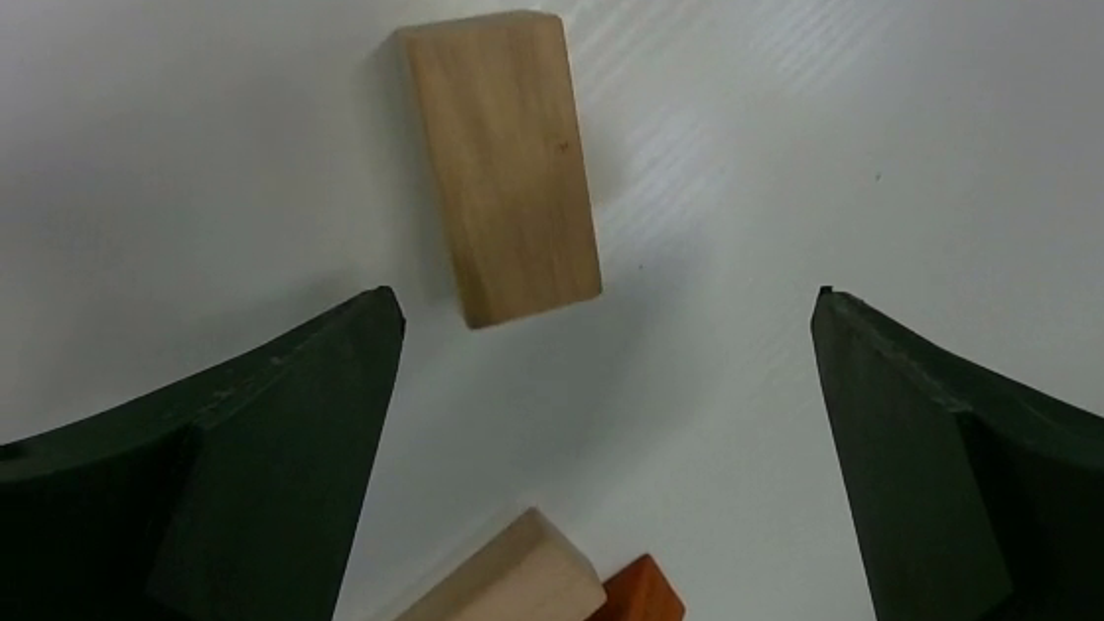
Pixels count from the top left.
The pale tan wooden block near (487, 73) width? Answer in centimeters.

~2.8 centimeters

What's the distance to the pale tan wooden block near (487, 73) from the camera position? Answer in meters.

~0.142 meters

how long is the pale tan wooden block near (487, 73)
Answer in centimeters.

~5.9 centimeters

